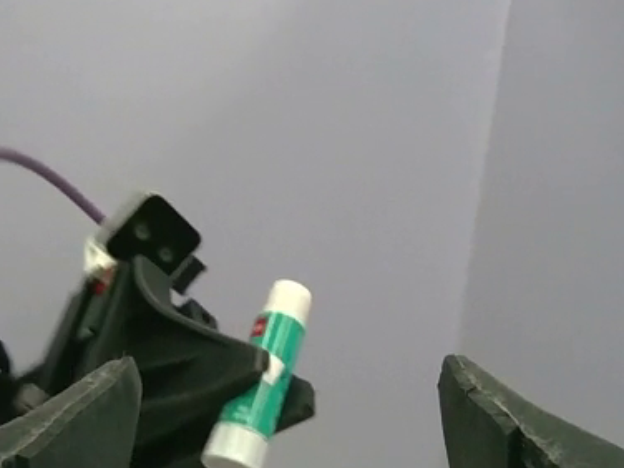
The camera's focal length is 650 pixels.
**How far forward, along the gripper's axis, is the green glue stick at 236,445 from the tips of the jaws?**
1.9 cm

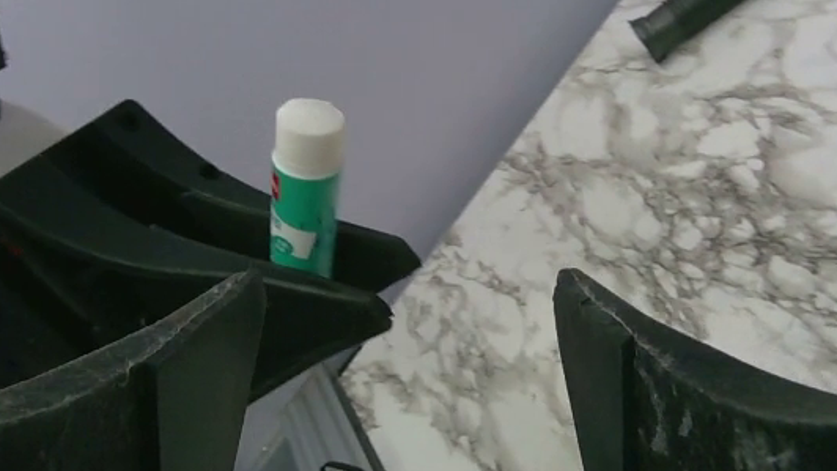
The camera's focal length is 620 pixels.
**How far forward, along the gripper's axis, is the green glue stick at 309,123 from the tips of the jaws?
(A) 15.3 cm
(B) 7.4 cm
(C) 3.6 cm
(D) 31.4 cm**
C

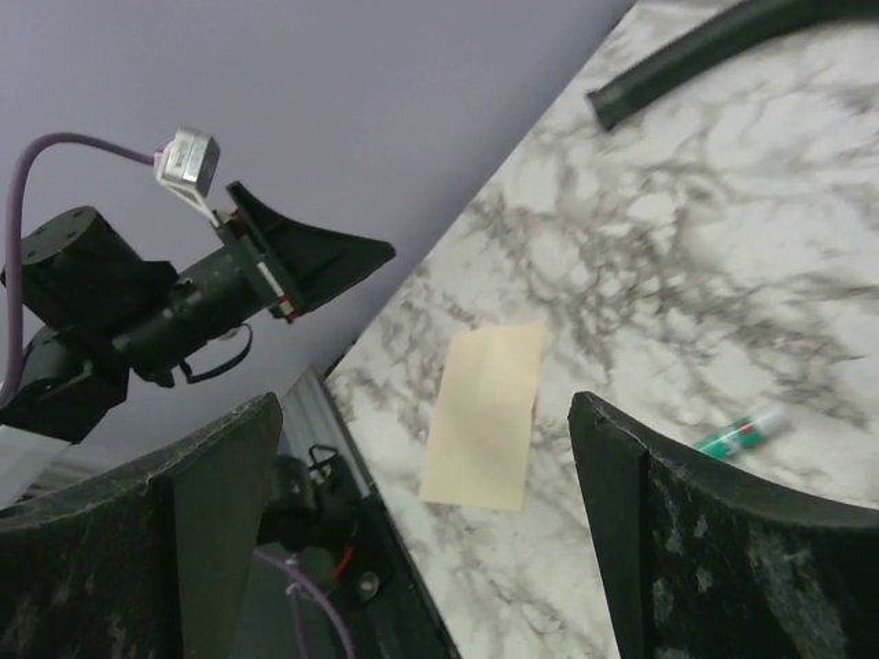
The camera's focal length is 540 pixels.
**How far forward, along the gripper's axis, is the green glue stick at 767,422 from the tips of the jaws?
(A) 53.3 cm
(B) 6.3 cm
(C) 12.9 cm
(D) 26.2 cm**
C

